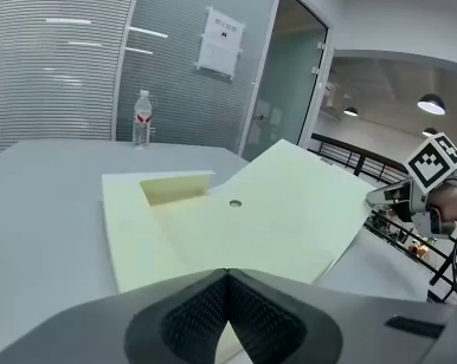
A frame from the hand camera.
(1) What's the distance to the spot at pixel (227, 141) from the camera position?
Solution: ~61.8 in
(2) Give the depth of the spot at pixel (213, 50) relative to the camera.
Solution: ~45.3 in
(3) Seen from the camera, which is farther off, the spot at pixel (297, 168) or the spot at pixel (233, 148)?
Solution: The spot at pixel (233, 148)
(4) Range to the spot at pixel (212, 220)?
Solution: ~12.7 in
